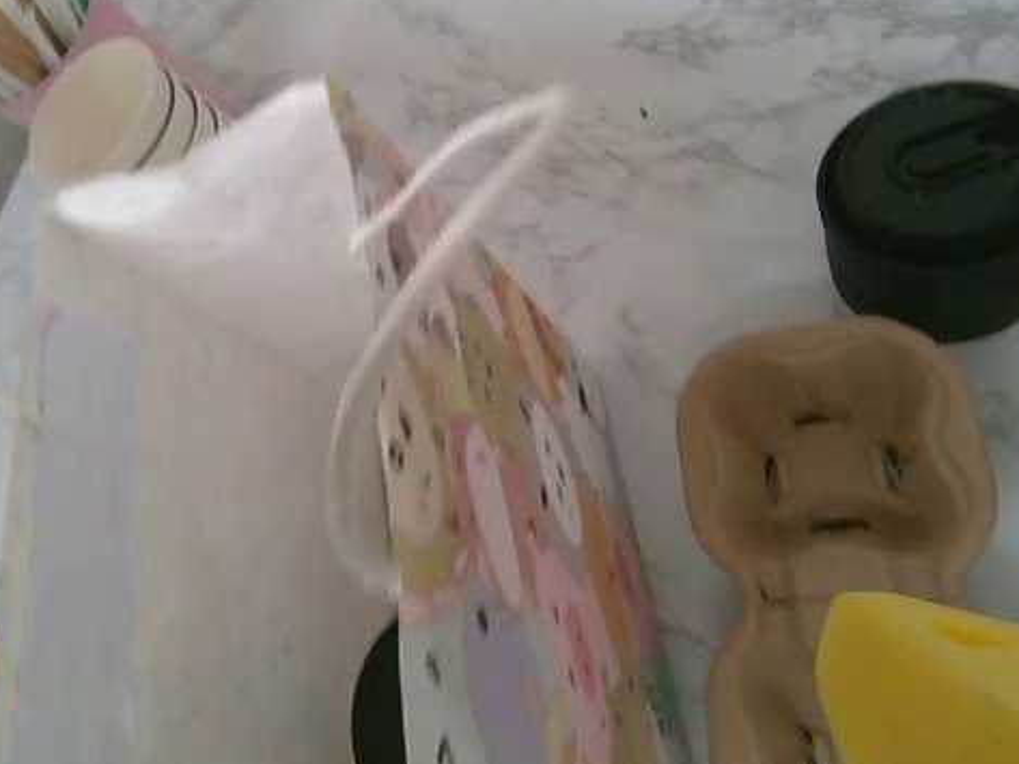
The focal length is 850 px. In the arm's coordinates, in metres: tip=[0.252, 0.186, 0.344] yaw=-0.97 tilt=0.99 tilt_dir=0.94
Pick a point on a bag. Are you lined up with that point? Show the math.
Bag: at (186, 631)
Where the gripper would land if it went straight down: (745, 708)
Offset right in the picture ≈ -0.151 m
Offset up in the picture ≈ 0.021 m
Picture right, in the arm's axes = (cos(yaw), sin(yaw)) = (cos(-0.97), sin(-0.97)) = (0.565, -0.825)
Picture up, in the arm's axes = (-sin(yaw), cos(yaw)) = (0.825, 0.565)
Move = offset right × picture right + offset up × picture up = -0.151 × (0.565, -0.825) + 0.021 × (0.825, 0.565) = (-0.068, 0.136) m
New position = tip + move = (0.252, 0.186) + (-0.068, 0.136) = (0.184, 0.322) m
Distance to move = √((-0.068)² + 0.136²) = 0.152 m
Lined up (within 0.02 m)? 0.152 ≥ 0.02, so no
